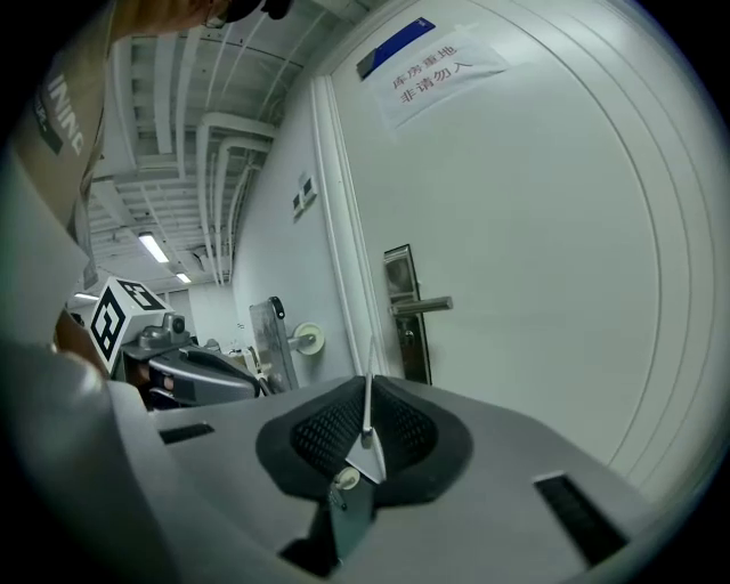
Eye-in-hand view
Need depth of the lock plate at pixel x=398, y=273 from the camera. -> 376 mm, roughly.
camera to the point at x=269, y=261 distance pls -> 1092 mm from the camera.
Let me know the depth of the point at x=427, y=317. -> 350 mm from the camera.
